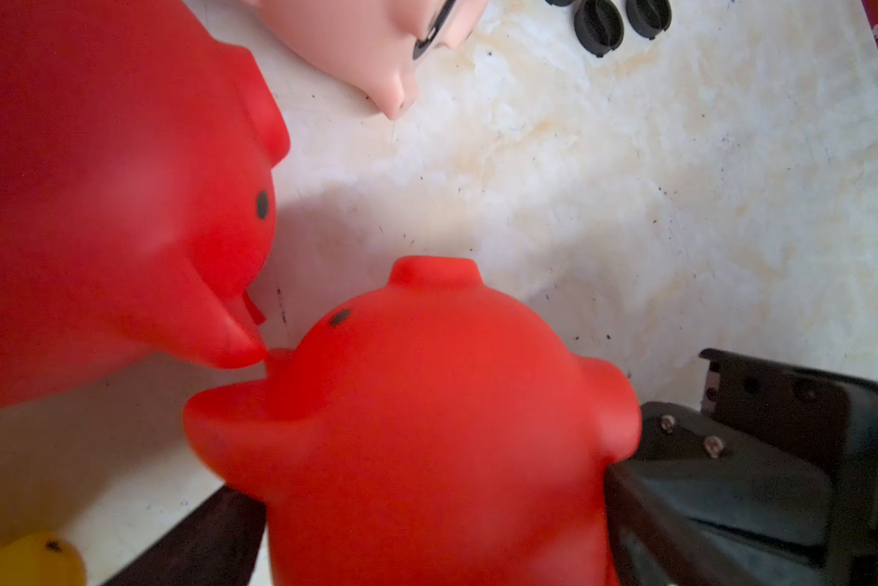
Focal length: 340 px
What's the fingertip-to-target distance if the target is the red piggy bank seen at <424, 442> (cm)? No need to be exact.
roughly 3 cm
